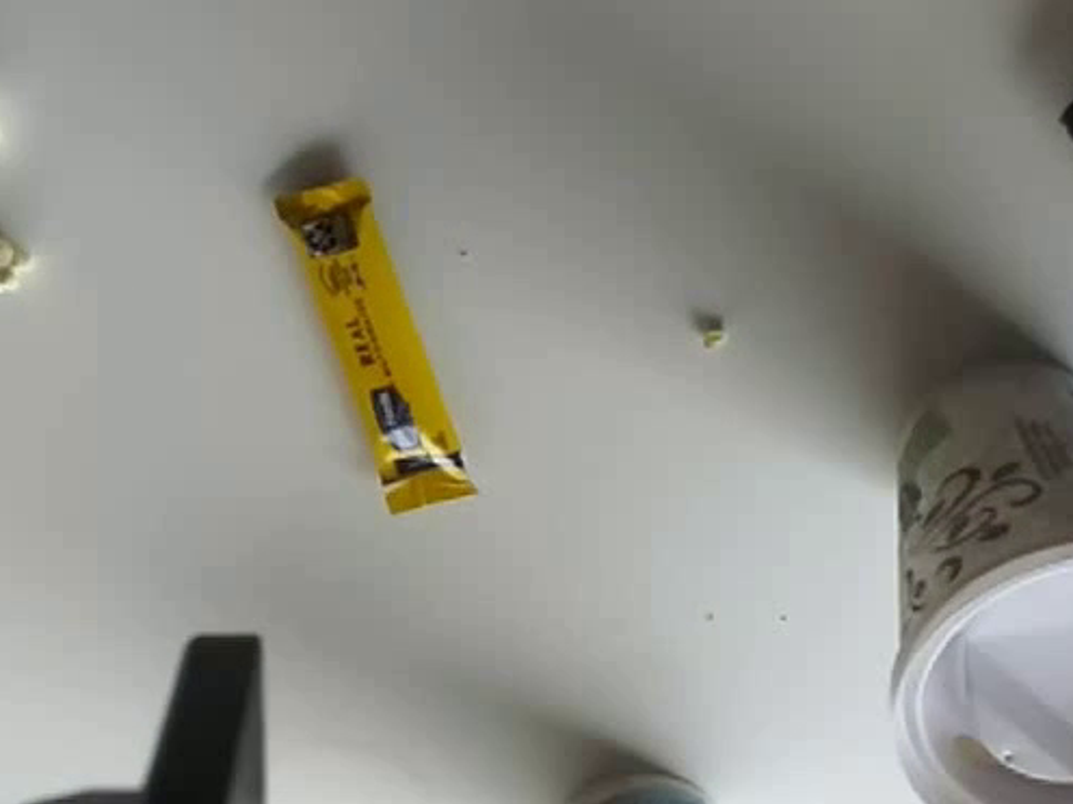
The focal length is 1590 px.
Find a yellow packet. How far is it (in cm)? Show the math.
Pixel: (332, 215)
Edge pixels: (318, 188), (433, 503)
Apparent span = sqrt((433 - 318)^2 + (503 - 188)^2) = 335 px
True span: about 10.3 cm
Depth = focal length * true span / apparent span = 1590 * 10.3 / 335 = 48.9 cm
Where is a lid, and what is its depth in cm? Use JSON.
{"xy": [1013, 662], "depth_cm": 38.1}
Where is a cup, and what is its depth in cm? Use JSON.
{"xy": [1061, 560], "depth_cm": 35.0}
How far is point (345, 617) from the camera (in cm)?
53.5
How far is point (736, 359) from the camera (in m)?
0.463
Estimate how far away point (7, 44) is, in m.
0.444
